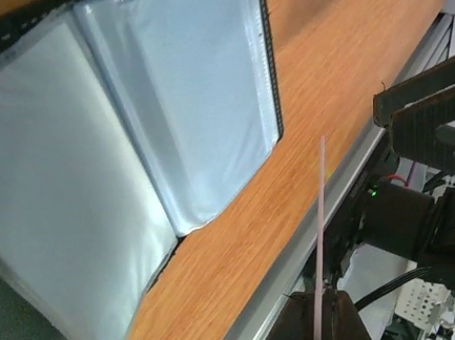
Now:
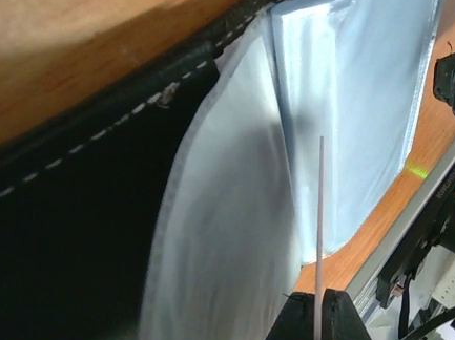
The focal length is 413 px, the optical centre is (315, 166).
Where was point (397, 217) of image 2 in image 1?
[306, 214]
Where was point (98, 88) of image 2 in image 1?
out of view
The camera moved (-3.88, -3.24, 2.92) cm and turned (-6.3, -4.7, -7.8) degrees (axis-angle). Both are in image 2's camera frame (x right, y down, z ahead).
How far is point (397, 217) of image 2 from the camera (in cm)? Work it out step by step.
Same point in image 1: (306, 214)
Lens distortion: small
With the camera's turn undone = (306, 214) rotated by (6.3, 4.7, 7.8) degrees = (336, 169)
Disparity in x = 336 − 397 = -61 px
Pixels from centre = 336 − 315 = 21 px
Depth = (focal length × move right − pixels from centre × move ahead) ÷ disparity = (413 × (-3.88) − 21 × 2.92) ÷ (-61) = (-1602.44 − 61.32) ÷ (-61) = -1663.76 ÷ (-61) = 27.3 cm
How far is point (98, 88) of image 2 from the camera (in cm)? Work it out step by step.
Same point in image 1: out of view, so can't triangulate
Depth by eye ≈ 5.8 cm
